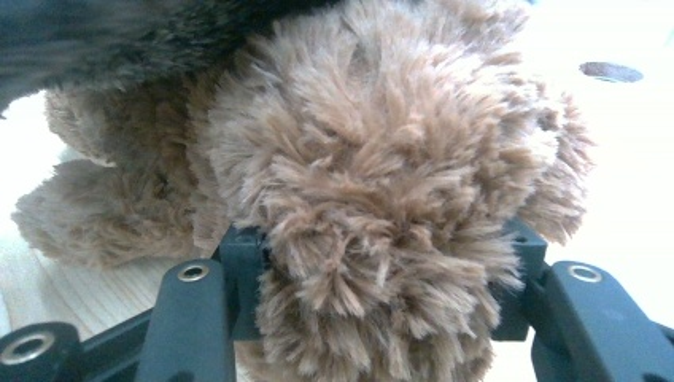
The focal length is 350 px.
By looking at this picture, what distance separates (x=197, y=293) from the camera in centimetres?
6.4

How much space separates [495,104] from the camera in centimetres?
7.2

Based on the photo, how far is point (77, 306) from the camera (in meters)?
0.154

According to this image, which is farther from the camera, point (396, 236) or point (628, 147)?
point (628, 147)

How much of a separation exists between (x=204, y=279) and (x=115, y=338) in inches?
0.70

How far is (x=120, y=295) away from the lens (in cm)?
15.6

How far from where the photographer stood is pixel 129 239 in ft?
0.492

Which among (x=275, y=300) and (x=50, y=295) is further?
(x=50, y=295)

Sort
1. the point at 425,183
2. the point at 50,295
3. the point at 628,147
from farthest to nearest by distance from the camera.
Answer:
1. the point at 628,147
2. the point at 50,295
3. the point at 425,183

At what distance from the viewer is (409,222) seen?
7.0cm

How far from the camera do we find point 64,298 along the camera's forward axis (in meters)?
0.158

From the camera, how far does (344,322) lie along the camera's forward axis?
6.9cm

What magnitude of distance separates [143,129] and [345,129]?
11.2cm

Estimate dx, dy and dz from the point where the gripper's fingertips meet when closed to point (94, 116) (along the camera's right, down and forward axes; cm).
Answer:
(-10.4, -3.6, 2.3)

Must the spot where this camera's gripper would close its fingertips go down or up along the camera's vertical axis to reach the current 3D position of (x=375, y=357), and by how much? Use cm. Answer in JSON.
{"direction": "down", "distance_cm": 2.7}

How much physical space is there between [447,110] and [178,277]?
6.4cm

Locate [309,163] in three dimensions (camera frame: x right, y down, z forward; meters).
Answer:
(-0.006, -0.006, 0.073)

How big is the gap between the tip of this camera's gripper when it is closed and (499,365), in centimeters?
7.8

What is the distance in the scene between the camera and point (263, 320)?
73 mm

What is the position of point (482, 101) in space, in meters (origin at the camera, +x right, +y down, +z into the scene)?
(0.031, -0.019, 0.072)

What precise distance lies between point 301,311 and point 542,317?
0.049 metres

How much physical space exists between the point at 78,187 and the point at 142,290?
5.4 centimetres

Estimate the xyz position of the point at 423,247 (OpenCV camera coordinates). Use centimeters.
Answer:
(1.7, 1.1, 6.9)

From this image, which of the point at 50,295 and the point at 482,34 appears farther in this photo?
the point at 50,295

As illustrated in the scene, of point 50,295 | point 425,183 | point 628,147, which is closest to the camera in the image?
point 425,183

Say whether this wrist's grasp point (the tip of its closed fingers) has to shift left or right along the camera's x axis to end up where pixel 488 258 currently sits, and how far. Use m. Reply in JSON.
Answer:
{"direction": "right", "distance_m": 0.023}

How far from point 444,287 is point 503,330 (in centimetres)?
2.0
